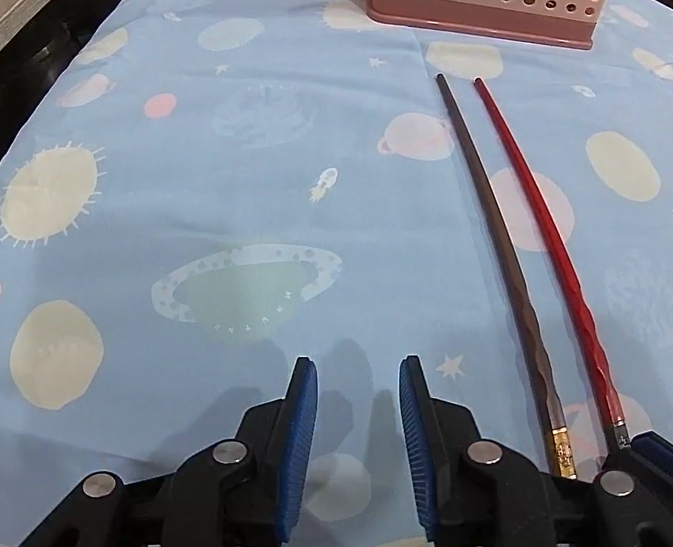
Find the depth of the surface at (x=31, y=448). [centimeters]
13.0 centimeters or so.
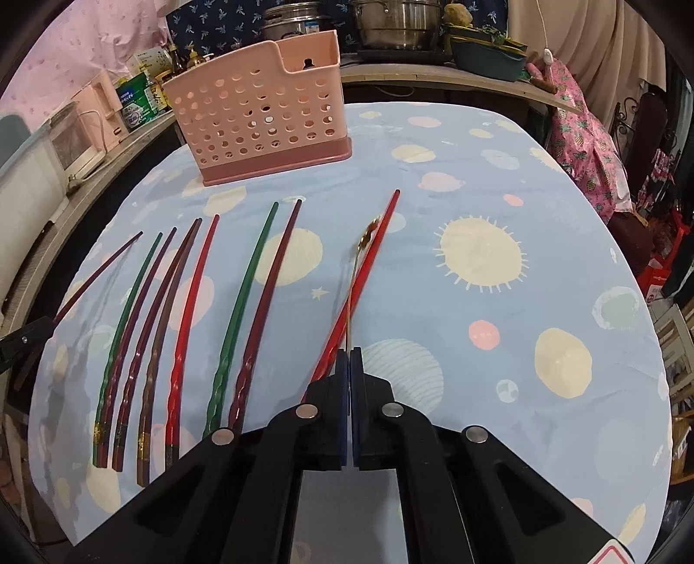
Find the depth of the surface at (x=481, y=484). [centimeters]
4.6 centimeters or so.
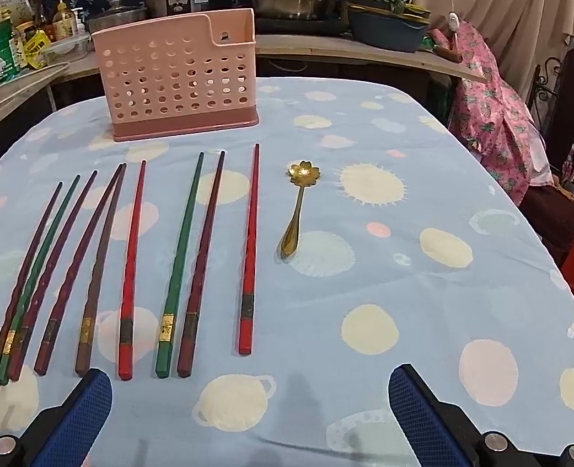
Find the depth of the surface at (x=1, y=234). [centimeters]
25.3 centimeters or so.
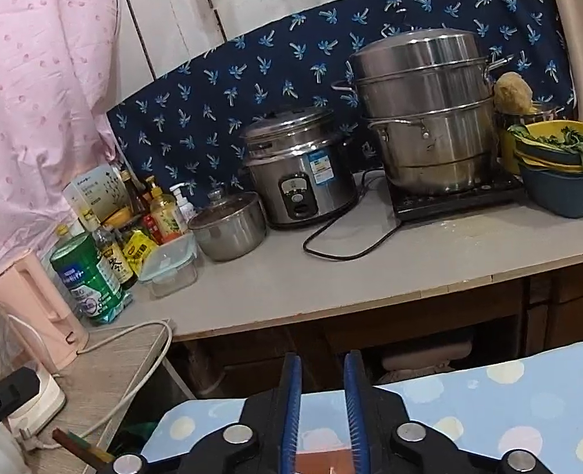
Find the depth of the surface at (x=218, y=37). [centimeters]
102.9 centimeters or so.
